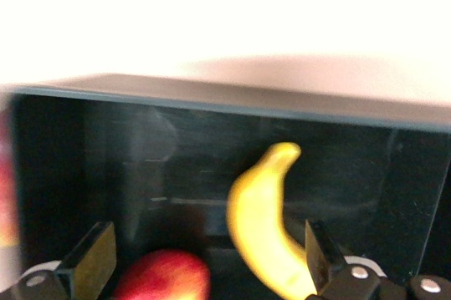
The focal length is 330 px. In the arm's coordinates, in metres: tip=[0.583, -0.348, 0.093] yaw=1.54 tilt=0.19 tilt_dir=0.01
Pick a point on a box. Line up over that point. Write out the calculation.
Box: at (213, 127)
Going straight down, the gripper lands at: (218, 148)
Error right in the image ≈ -0.004 m
Error up in the image ≈ 0.018 m
Image right, in the arm's axes = (cos(yaw), sin(yaw)) = (cos(1.54), sin(1.54)) = (0.031, 1.000)
Image up, in the arm's axes = (-sin(yaw), cos(yaw)) = (-1.000, 0.031)
Move = error right × image right + error up × image up = -0.004 × (0.031, 1.000) + 0.018 × (-1.000, 0.031) = (-0.018, -0.003) m
Goal = tip + move = (0.583, -0.348) + (-0.018, -0.003) = (0.565, -0.351) m
Distance to move = √((-0.018)² + (-0.003)²) = 0.018 m
Lined up to begin with (within 0.02 m)? 0.018 < 0.02, so yes
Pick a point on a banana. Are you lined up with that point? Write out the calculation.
Banana: at (263, 227)
Going straight down, the gripper lands at: (218, 148)
Error right in the image ≈ 0.035 m
Error up in the image ≈ -0.060 m
Image right, in the arm's axes = (cos(yaw), sin(yaw)) = (cos(1.54), sin(1.54)) = (0.031, 1.000)
Image up, in the arm's axes = (-sin(yaw), cos(yaw)) = (-1.000, 0.031)
Move = error right × image right + error up × image up = 0.035 × (0.031, 1.000) + (-0.060) × (-1.000, 0.031) = (0.061, 0.033) m
Goal = tip + move = (0.583, -0.348) + (0.061, 0.033) = (0.644, -0.315) m
Distance to move = √(0.061² + 0.033²) = 0.069 m
Lined up (within 0.02 m)? 0.069 ≥ 0.02, so no
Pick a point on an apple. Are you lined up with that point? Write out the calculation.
Apple: at (163, 277)
Going straight down, the gripper lands at: (218, 148)
Error right in the image ≈ -0.045 m
Error up in the image ≈ -0.094 m
Image right, in the arm's axes = (cos(yaw), sin(yaw)) = (cos(1.54), sin(1.54)) = (0.031, 1.000)
Image up, in the arm's axes = (-sin(yaw), cos(yaw)) = (-1.000, 0.031)
Move = error right × image right + error up × image up = -0.045 × (0.031, 1.000) + (-0.094) × (-1.000, 0.031) = (0.093, -0.048) m
Goal = tip + move = (0.583, -0.348) + (0.093, -0.048) = (0.676, -0.396) m
Distance to move = √(0.093² + (-0.048)²) = 0.105 m
Lined up (within 0.02 m)? 0.105 ≥ 0.02, so no
